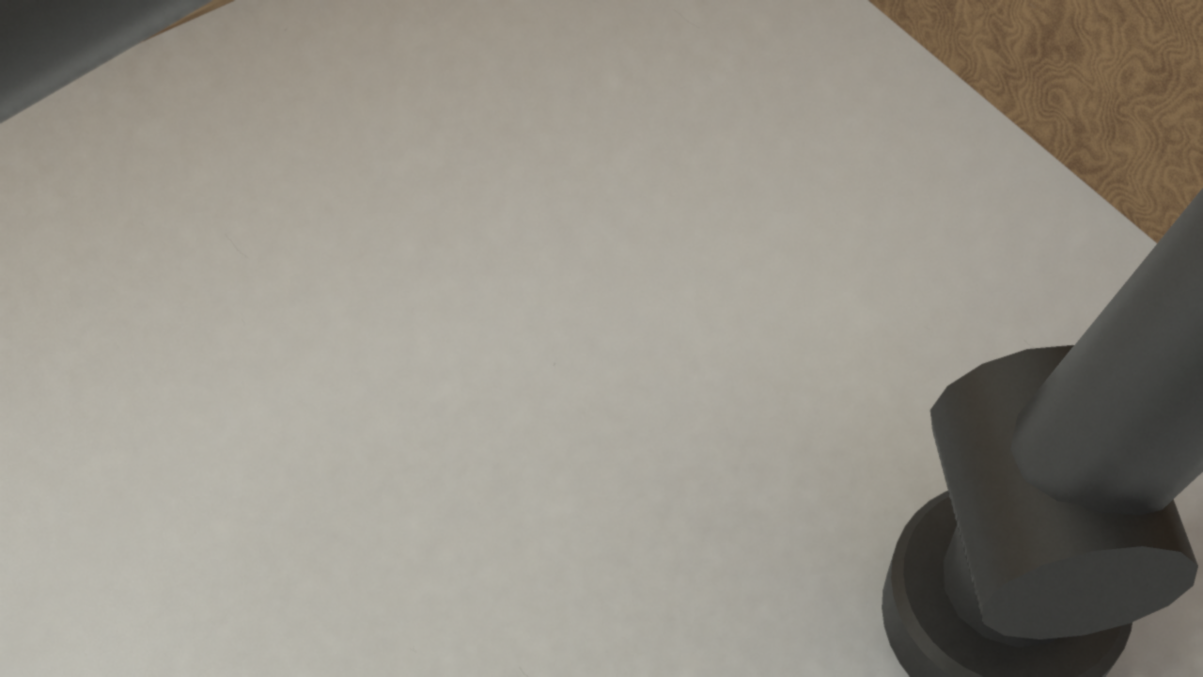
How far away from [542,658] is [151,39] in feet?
1.365

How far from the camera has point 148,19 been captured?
13.4 centimetres

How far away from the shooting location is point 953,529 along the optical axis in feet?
1.744

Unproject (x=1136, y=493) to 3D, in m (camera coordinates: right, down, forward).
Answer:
(0.158, 0.046, 0.412)

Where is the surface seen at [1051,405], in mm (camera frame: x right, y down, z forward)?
(135, 20, 420)

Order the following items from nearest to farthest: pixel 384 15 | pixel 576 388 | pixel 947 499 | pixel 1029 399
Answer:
pixel 1029 399 → pixel 947 499 → pixel 576 388 → pixel 384 15

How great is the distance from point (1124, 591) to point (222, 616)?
1.116ft

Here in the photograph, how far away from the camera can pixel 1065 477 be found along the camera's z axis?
0.421 metres

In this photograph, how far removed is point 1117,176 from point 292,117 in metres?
0.406

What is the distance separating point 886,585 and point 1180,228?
0.217m

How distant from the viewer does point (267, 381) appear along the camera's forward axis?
623mm

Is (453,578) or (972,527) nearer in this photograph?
(972,527)

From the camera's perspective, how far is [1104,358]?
394mm

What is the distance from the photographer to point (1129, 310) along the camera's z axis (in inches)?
15.07

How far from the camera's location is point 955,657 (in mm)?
503

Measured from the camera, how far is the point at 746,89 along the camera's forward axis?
716 mm

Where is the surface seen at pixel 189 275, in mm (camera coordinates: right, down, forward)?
(-195, -30, 659)

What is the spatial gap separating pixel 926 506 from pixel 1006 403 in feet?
0.329

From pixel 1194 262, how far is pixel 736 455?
26.4 cm

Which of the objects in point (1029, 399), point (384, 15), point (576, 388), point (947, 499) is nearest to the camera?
point (1029, 399)

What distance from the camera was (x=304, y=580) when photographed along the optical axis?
567mm

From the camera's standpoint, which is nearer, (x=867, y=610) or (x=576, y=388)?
(x=867, y=610)

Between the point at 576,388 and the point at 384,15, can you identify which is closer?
the point at 576,388
